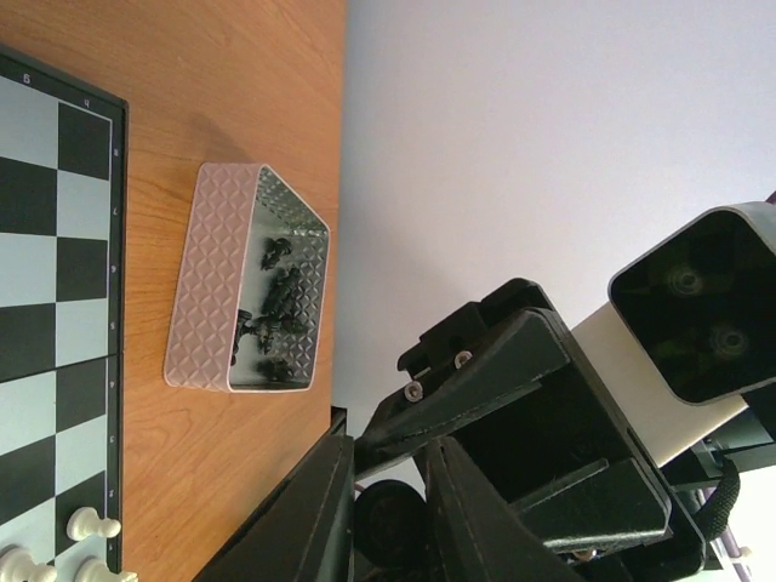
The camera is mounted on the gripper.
For the TCP to aim directly at the chessboard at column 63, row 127, the required in-plane correction is 6.1 in to the left and 1.9 in up.
The distance between the camera and the chessboard comes out to 8.8 in.
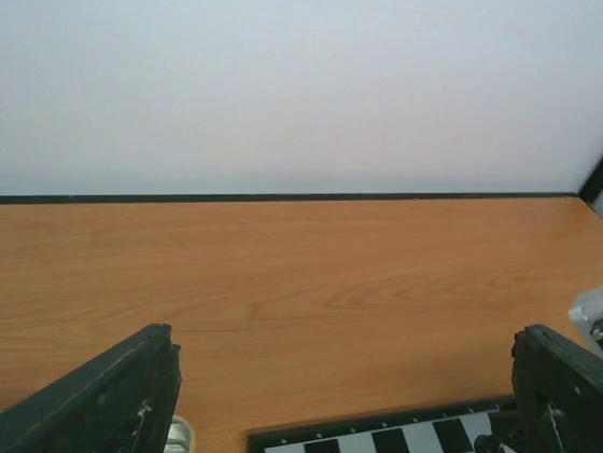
For the TCP to aim directly at the chessboard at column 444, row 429, the required in-plane correction is 3.7 in to the right and 11.6 in down.
The distance between the camera and the chessboard comes out to 15.7 in.
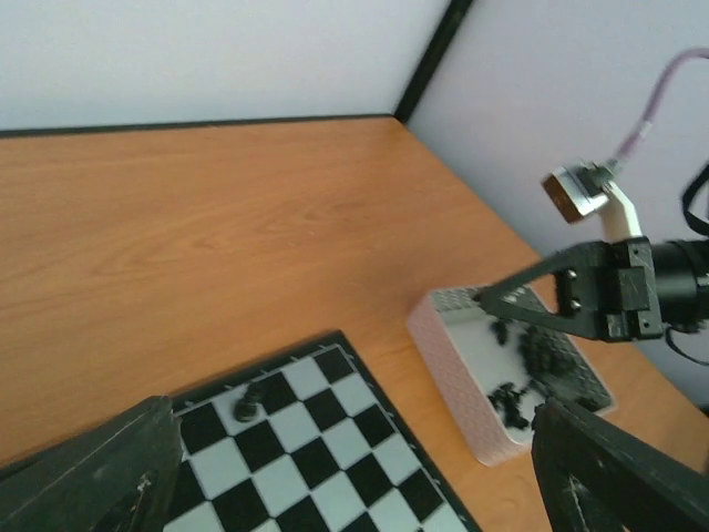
For the TCP to aim directly at the chessboard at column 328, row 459, the required in-plane correction is 0.8 in to the left and 8.0 in down.
The distance between the camera and the black pawn at column 247, row 405 comes out to 13.0 in.
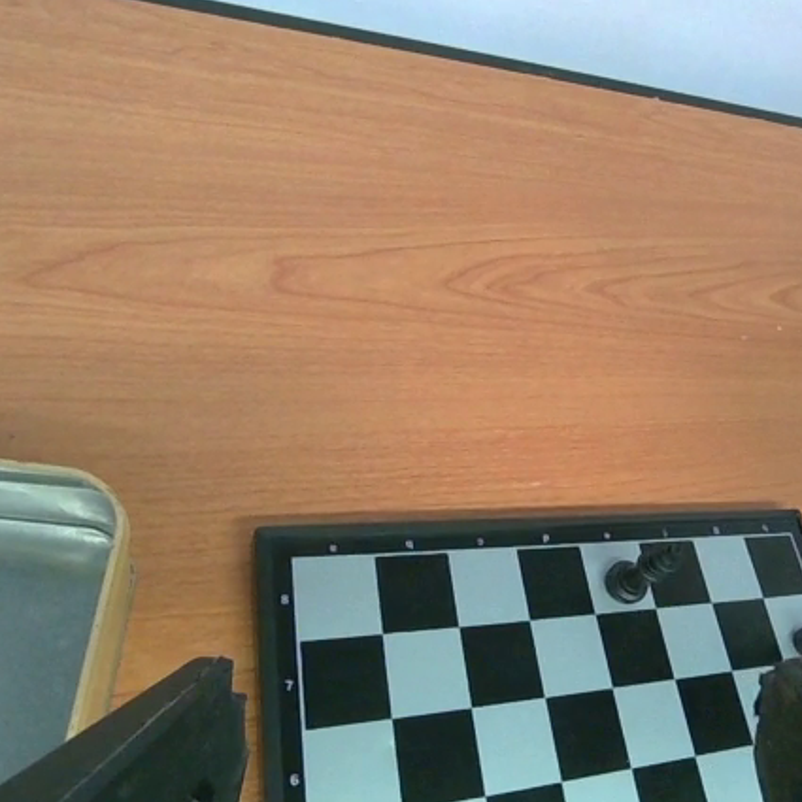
For the TCP to aim directly at the chessboard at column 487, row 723, the required in-plane correction is 0.2 in to the left and 5.8 in down.
The distance between the camera and the metal tray at column 14, row 587 comes out to 10.3 in.
